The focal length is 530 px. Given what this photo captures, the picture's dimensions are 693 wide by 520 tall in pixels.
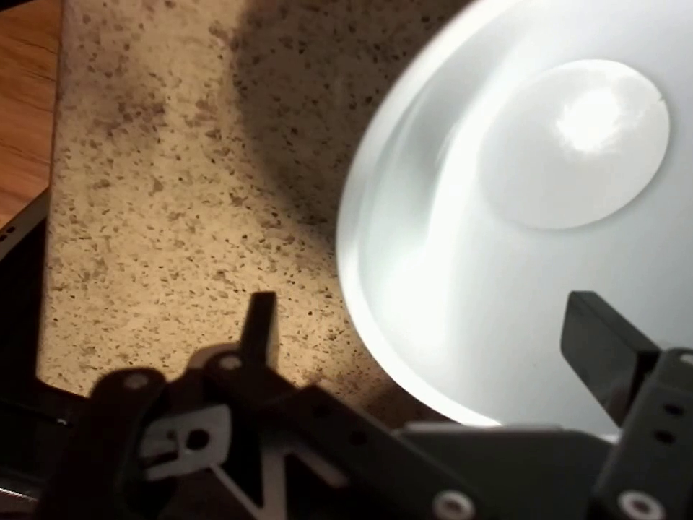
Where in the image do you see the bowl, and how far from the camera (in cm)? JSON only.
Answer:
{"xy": [538, 289], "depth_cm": 25.0}

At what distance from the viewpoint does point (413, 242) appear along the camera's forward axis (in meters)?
0.23

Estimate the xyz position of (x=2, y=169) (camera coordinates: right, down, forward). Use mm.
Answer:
(-832, -219, 1249)

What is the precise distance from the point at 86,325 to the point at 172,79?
167 millimetres

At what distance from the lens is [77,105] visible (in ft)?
0.76

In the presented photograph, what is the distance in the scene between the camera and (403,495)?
2.79 inches

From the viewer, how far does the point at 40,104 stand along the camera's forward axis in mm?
1149

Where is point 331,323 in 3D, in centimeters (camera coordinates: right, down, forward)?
(-0.9, 3.6, 29.7)

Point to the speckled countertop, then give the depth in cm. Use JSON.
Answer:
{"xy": [162, 237], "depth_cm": 27.0}

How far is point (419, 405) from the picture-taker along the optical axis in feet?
1.09

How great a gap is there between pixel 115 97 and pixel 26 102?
1135mm

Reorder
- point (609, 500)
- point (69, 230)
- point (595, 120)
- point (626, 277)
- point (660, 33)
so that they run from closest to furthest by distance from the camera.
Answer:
1. point (609, 500)
2. point (660, 33)
3. point (595, 120)
4. point (626, 277)
5. point (69, 230)

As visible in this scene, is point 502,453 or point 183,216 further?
point 183,216

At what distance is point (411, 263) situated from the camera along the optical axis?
0.738ft

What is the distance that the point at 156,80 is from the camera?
223mm

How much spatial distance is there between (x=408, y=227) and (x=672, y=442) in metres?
0.14

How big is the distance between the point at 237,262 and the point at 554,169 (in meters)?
0.16

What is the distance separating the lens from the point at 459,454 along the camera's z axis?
3.55 inches

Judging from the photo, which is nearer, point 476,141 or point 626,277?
point 476,141
